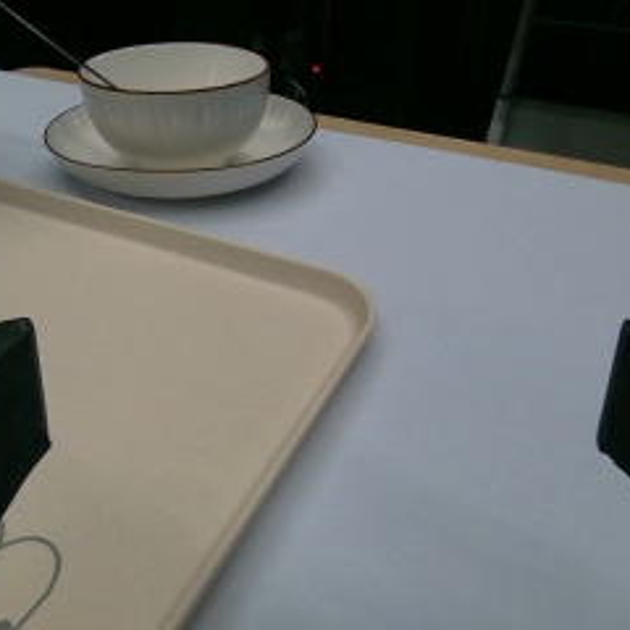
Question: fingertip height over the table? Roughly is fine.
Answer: 0.08 meters

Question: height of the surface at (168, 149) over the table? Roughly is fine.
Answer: 0.04 meters

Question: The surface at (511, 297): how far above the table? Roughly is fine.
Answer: 0.00 meters

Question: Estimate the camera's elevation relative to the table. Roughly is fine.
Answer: 0.15 meters

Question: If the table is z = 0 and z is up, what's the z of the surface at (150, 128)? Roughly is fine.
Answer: 0.05 meters

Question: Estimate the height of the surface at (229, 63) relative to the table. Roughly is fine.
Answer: 0.06 meters

